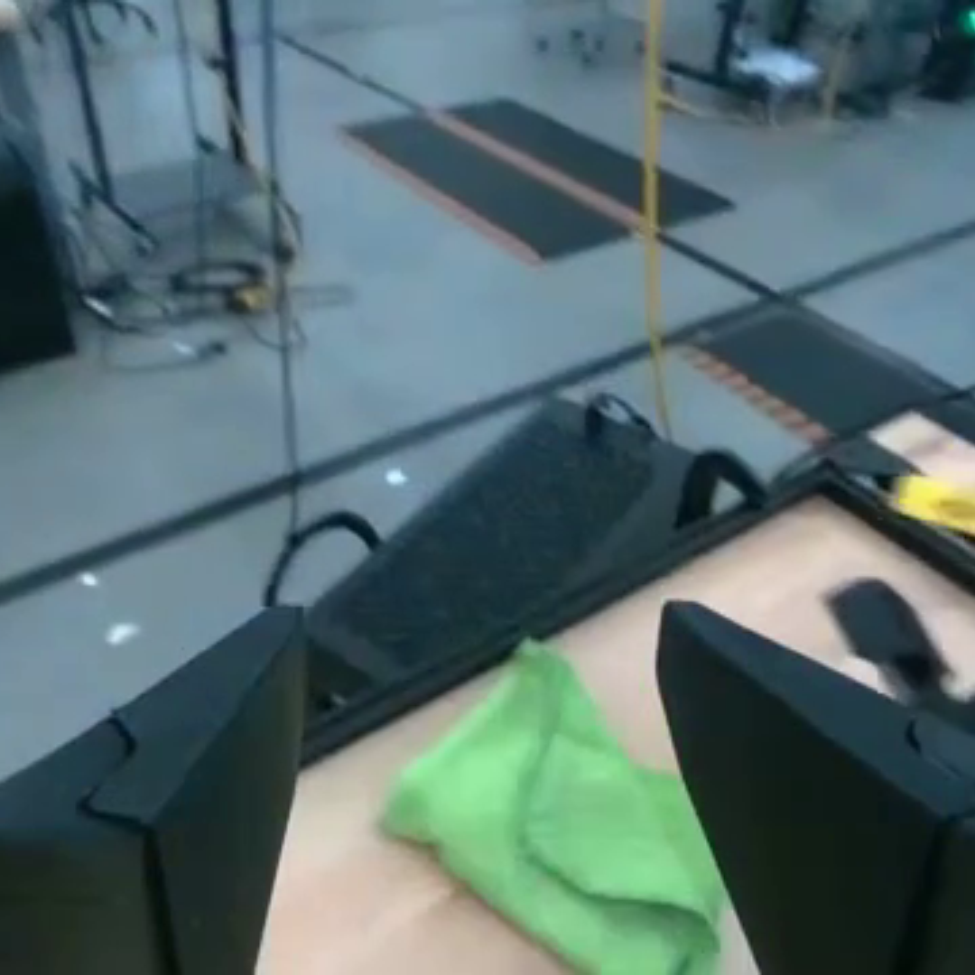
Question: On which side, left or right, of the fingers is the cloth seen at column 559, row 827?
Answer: Right.

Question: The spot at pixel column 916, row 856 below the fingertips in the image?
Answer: Yes.

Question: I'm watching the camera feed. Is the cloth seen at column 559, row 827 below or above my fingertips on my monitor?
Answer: Below.

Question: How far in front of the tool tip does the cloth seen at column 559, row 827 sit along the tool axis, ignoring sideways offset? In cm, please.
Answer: 30.2 cm.

